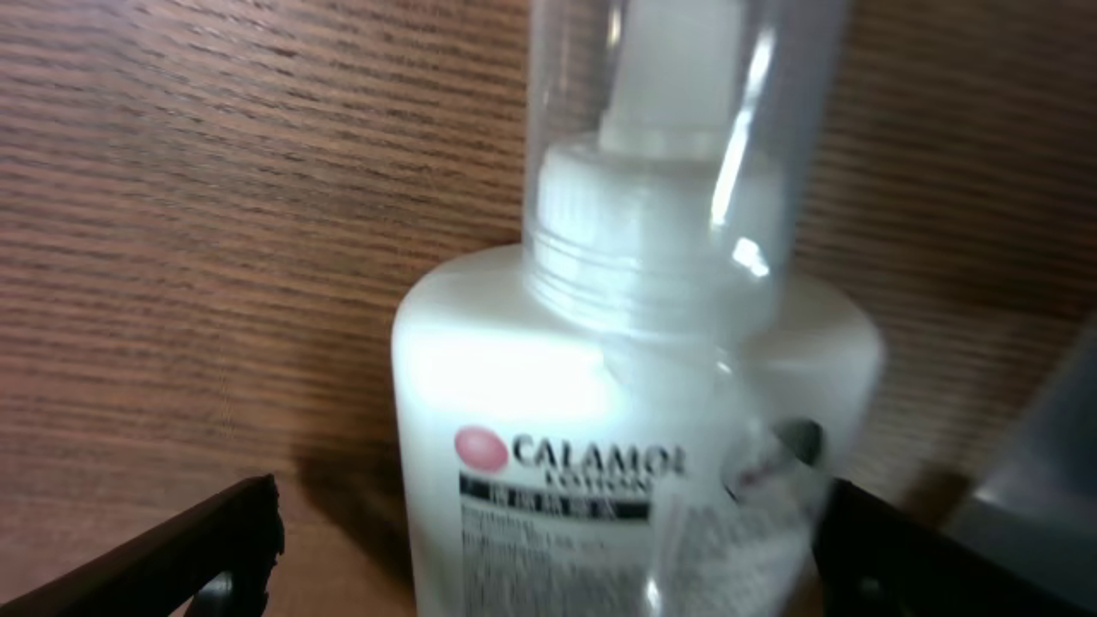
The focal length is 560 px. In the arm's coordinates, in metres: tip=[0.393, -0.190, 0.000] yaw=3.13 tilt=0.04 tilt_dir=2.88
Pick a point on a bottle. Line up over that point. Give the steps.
Bottle: pixel (581, 412)
Going straight down, the gripper lands at: (544, 506)
Offset right in the image ≈ 0.004 m
Offset up in the image ≈ 0.034 m
Image right, in the arm's axes = (cos(yaw), sin(yaw)) = (cos(3.13), sin(3.13)) = (-1.000, 0.012)
Image up, in the arm's axes = (-sin(yaw), cos(yaw)) = (-0.012, -1.000)
Move = offset right × image right + offset up × image up = 0.004 × (-1.000, 0.012) + 0.034 × (-0.012, -1.000) = (-0.004, -0.034) m
New position = tip + move = (0.393, -0.190) + (-0.004, -0.034) = (0.389, -0.224) m
Distance to move = √((-0.004)² + (-0.034)²) = 0.034 m
Already lined up (within 0.02 m)? 0.034 ≥ 0.02, so no
